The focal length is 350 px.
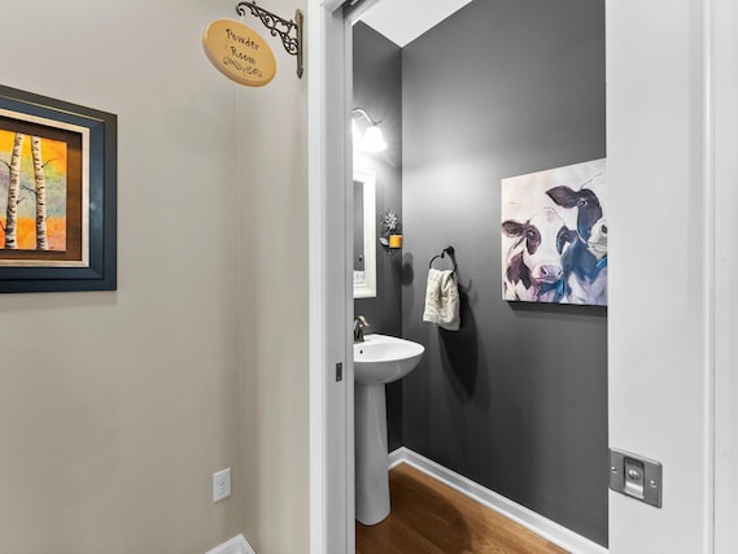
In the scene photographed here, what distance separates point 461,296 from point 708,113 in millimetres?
1693

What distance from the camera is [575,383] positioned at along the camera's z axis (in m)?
1.65

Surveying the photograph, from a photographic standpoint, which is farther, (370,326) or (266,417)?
(370,326)

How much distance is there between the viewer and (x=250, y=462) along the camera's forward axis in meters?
1.47

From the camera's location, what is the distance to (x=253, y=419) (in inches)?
57.5

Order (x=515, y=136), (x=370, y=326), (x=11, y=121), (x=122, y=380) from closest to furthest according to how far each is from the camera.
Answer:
(x=11, y=121), (x=122, y=380), (x=515, y=136), (x=370, y=326)

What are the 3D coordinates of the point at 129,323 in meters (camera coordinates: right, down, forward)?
(-0.88, 0.17, 1.24)

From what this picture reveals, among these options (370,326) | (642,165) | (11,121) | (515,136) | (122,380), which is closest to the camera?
(642,165)

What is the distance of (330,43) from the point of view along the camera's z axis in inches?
43.3

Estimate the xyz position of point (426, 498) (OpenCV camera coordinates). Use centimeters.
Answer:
(33, 129, 203)

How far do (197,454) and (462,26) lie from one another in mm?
2617

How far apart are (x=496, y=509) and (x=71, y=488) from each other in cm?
195

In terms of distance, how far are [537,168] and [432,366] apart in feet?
4.25

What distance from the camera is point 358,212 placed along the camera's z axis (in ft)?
7.23

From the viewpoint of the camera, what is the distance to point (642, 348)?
1.67ft

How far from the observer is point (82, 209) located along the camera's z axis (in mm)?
1129

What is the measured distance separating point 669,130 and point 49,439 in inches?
67.4

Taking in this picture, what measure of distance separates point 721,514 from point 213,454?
5.12 feet

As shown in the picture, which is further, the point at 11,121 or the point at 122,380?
the point at 122,380

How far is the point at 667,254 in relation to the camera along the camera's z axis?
49 cm

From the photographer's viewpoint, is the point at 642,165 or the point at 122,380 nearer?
the point at 642,165

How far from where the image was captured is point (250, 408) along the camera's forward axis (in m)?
1.48

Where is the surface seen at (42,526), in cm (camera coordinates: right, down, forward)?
(-104, 79, 106)
